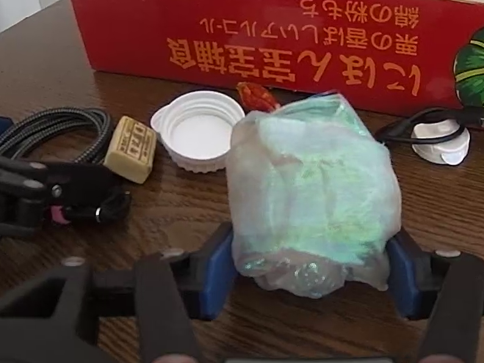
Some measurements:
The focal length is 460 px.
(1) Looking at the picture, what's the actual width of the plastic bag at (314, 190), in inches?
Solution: Approximately 2 in.
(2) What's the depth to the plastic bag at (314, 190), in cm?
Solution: 12 cm from the camera.
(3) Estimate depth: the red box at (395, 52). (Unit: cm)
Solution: Estimated at 22 cm.
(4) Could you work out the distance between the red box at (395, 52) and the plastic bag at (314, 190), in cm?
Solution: approx 12 cm
